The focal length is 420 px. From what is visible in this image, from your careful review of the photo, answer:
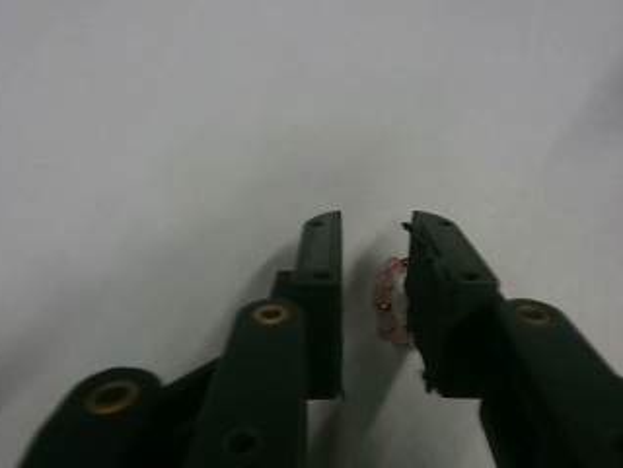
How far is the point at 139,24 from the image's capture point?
0.16 meters

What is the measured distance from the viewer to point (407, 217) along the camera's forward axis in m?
0.12

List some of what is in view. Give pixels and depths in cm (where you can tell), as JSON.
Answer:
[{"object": "small pink beaded ring", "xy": [386, 305]}, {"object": "white bench", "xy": [119, 147], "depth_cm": 13.2}]

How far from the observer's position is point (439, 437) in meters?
0.10

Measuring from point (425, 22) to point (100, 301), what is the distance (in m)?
0.15

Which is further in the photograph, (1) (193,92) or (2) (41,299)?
(1) (193,92)

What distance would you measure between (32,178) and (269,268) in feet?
0.24

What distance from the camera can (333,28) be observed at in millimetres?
158

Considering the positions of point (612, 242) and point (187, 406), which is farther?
point (612, 242)

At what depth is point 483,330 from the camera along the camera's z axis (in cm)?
6.9

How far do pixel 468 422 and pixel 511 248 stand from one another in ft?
0.16

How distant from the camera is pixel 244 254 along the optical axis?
0.12 m

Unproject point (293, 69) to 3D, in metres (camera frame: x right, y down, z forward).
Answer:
(-0.006, -0.058, 0.148)

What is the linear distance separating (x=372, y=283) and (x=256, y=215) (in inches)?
1.50

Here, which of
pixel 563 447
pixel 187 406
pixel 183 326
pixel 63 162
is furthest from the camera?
pixel 63 162

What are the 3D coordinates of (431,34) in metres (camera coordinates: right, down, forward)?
(0.046, -0.076, 0.158)

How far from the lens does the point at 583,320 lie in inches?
4.31

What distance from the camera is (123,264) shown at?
0.11m
